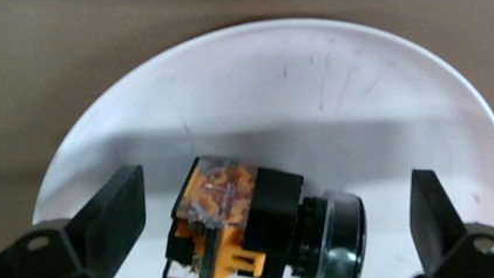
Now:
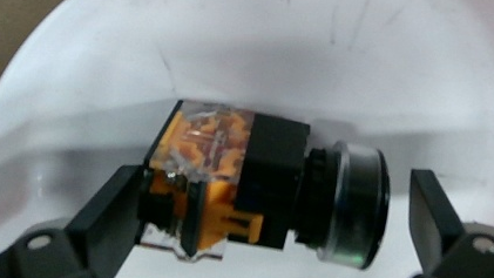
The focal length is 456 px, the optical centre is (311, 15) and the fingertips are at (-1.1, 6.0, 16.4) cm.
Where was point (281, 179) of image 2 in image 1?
[279, 223]
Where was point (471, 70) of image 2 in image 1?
[436, 129]
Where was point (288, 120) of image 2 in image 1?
[285, 172]
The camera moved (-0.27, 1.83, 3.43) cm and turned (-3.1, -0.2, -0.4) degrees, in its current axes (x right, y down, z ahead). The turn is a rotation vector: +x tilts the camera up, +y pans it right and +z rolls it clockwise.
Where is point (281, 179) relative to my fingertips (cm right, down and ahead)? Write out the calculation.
In image 1: (279, 223)
Lens distortion: small, but the shift is too small to rely on once the turn is undone
Depth ≈ 12.3 cm
Right of the camera = (x − centre x) × depth / focal length = (281 − 311) × 12.3 / 456 = -0.8 cm
Down from the camera = (y − centre y) × depth / focal length = (179 − 15) × 12.3 / 456 = 4.4 cm
Offset = (right, down, depth) − fingertips = (-0.8, 4.4, 12.3) − (-1.1, 6.0, 16.4) = (0.3, -1.6, -4.1) cm
Would the fingertips close on that exact spot? no
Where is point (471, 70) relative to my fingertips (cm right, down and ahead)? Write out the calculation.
In image 1: (436, 129)
Lens distortion: small
Corrected for the turn = (436, 129) rotated by (3.1, 0.2, 0.4) degrees = (436, 104)
Shift in x = 436 − 471 = -35 px
Pixels from centre = 436 − 311 = 125 px
Depth = (focal length × move right − pixels from centre × move ahead) / shift = (456 × (-0.27) − 125 × 3.43) / (-35) = (-123.12 − 428.75) / (-35) = -551.87 / (-35) = 15.8 cm
Right of the camera = (x − centre x) × depth / focal length = (471 − 311) × 15.8 / 456 = 5.5 cm
Down from the camera = (y − centre y) × depth / focal length = (70 − 15) × 15.8 / 456 = 1.9 cm
Offset = (right, down, depth) − fingertips = (5.5, 1.9, 15.8) − (-1.1, 6.0, 16.4) = (6.6, -4.1, -0.6) cm
Would the fingertips close on that exact spot? no
